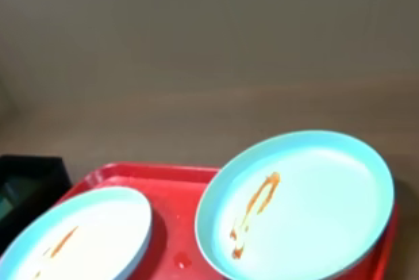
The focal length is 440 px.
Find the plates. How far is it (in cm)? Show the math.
Position in the image: (302, 204)
Opposite edges: (203, 256), (387, 165)
Size in pixels = √((387 − 203)² + (256 − 165)²) = 205 px
Actual size ≈ 18.2 cm
Distance from the camera = focal length × actual size ÷ size in pixels = 440 × 18.2 ÷ 205 = 39.1 cm
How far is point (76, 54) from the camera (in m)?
0.857
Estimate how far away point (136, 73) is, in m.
0.811
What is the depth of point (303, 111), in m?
0.592
